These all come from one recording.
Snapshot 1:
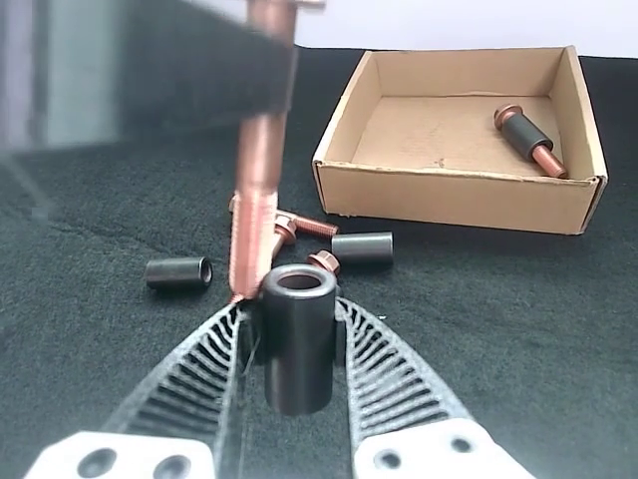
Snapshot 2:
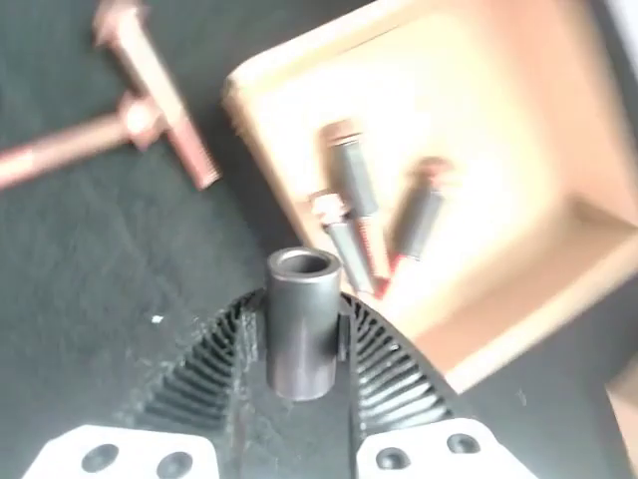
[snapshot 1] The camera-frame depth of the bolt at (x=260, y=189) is 4.4 inches.
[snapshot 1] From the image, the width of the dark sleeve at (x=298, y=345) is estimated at 0.7 inches.
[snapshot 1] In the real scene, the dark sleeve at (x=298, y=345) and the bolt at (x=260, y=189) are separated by 1.6 inches, point to point.
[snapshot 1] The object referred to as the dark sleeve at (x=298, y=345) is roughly 1.6 inches long.
